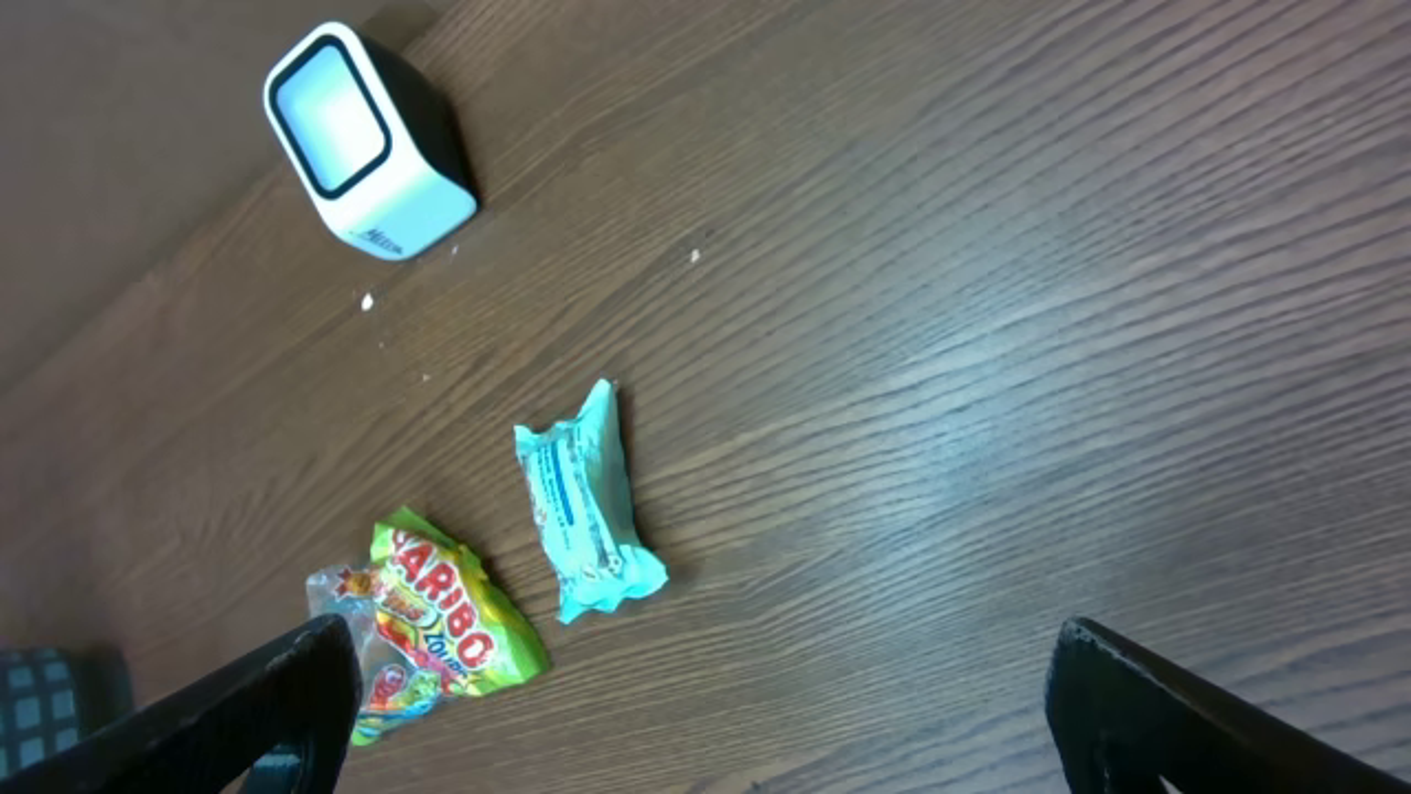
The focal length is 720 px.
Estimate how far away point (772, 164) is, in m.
0.393
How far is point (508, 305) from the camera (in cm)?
46.9
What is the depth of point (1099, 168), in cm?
32.1
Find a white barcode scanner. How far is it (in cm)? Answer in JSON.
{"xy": [356, 109], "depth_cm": 43.8}
